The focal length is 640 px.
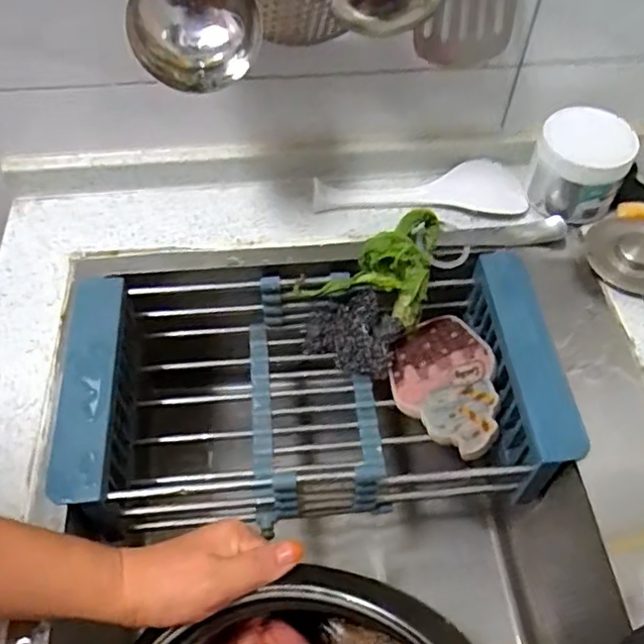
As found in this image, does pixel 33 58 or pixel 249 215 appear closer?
pixel 33 58

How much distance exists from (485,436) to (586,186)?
0.229 m

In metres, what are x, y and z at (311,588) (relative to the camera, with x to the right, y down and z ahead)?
(-0.006, 0.158, 0.377)

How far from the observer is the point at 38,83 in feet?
1.672

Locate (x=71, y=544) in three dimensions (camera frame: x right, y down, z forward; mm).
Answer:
(-148, 131, 375)

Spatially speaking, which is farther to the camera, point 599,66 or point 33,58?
point 599,66

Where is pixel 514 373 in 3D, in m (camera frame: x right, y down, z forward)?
(0.153, 0.041, 0.507)

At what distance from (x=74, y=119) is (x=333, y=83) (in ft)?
0.736

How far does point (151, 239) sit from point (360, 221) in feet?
0.615

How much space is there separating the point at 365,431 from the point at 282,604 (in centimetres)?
18.7

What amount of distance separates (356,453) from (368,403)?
48 mm

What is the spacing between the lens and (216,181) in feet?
1.954

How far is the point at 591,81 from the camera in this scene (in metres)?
0.570

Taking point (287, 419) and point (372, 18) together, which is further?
point (287, 419)

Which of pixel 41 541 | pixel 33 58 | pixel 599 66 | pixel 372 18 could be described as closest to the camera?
pixel 41 541

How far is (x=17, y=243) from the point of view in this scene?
0.560 metres

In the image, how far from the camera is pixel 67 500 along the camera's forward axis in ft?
1.400

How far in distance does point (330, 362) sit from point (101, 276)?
21.2cm

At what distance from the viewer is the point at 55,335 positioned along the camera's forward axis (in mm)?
501

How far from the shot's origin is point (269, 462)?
1.734 feet

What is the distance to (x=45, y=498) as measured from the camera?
0.423 m

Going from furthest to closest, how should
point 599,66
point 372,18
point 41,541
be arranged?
point 599,66, point 372,18, point 41,541

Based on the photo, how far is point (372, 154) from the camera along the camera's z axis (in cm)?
59.0
